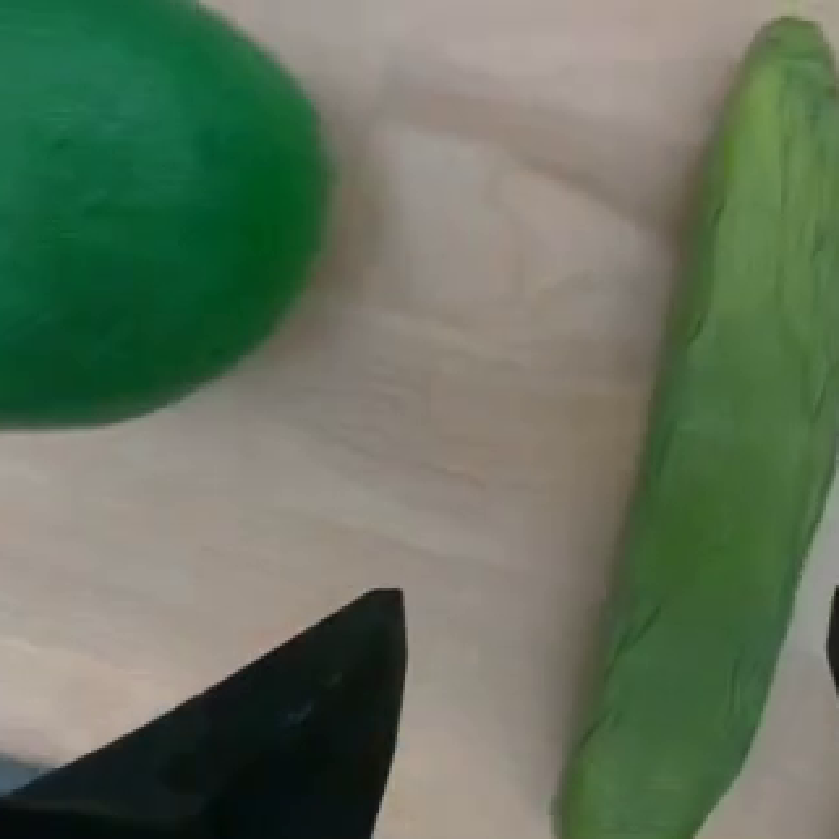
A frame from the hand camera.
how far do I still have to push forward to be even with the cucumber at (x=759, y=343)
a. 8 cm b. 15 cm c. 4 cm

c

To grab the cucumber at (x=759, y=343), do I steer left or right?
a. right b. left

a

